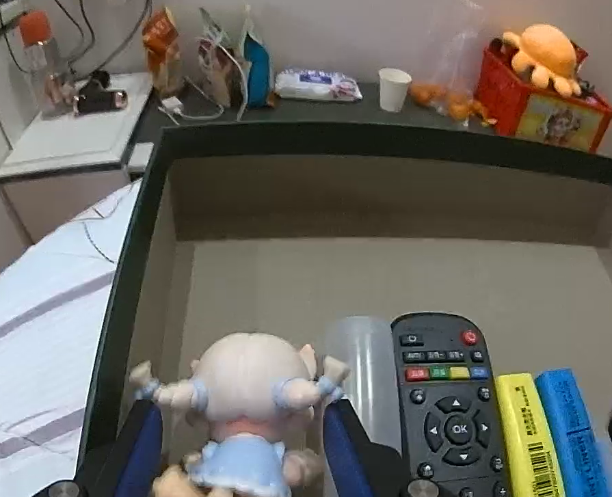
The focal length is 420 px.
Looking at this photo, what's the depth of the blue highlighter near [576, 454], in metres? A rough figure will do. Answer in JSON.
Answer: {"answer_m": 0.13}
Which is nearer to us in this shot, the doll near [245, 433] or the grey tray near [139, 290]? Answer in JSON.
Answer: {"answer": "doll"}
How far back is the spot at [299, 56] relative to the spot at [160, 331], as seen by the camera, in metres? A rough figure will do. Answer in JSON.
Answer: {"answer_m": 0.82}
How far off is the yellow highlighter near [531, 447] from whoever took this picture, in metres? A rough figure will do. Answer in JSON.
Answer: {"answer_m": 0.13}
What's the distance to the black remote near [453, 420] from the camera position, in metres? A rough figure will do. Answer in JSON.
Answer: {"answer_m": 0.14}
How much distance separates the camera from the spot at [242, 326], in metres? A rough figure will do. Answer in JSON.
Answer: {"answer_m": 0.18}
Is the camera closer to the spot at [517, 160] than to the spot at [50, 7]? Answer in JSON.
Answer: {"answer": true}
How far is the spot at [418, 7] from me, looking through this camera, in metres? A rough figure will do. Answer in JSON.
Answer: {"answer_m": 0.88}
